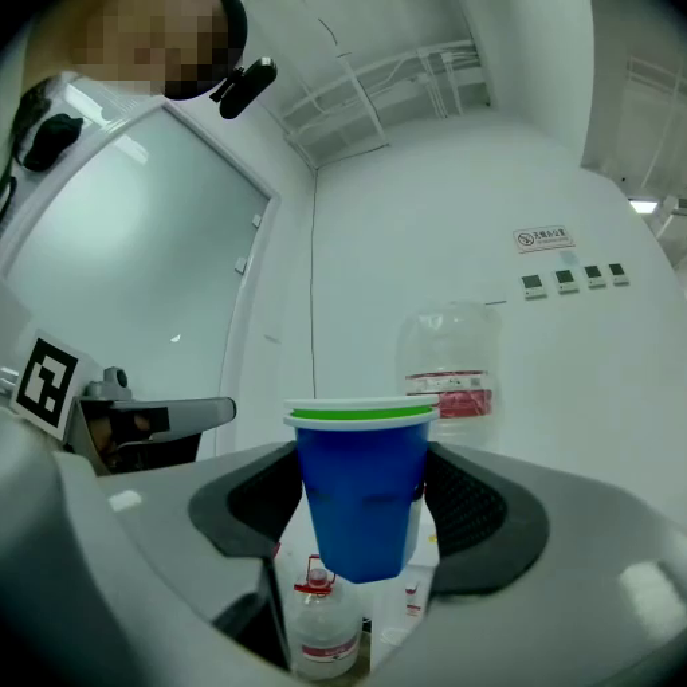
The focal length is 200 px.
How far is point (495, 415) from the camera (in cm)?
41.3
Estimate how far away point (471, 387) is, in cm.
41.1
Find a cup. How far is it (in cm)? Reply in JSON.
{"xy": [362, 497], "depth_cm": 7.3}
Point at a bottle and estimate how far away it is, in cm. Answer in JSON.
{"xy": [451, 361], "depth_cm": 43.5}
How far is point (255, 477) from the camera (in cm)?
6.2
